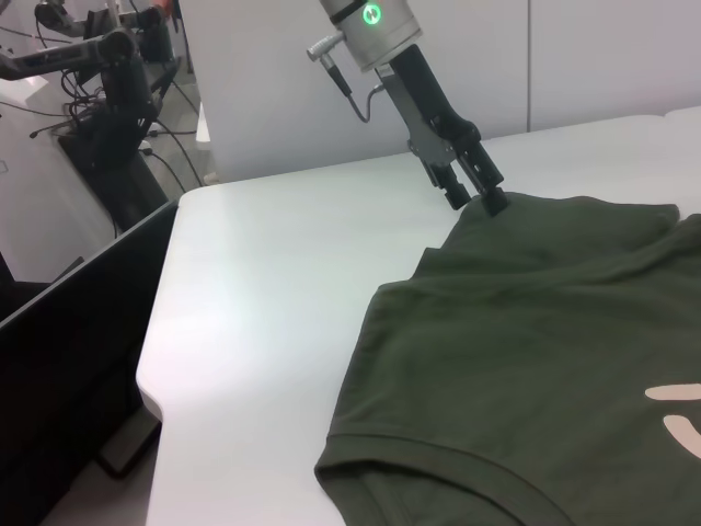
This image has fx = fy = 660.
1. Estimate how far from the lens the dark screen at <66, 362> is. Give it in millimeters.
~615 millimetres
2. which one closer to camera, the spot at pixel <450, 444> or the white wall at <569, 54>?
the spot at pixel <450, 444>
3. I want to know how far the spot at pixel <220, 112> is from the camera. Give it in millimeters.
~785 millimetres
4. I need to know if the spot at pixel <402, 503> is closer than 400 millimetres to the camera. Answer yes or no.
yes
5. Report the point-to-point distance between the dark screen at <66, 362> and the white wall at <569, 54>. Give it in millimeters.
~641 millimetres
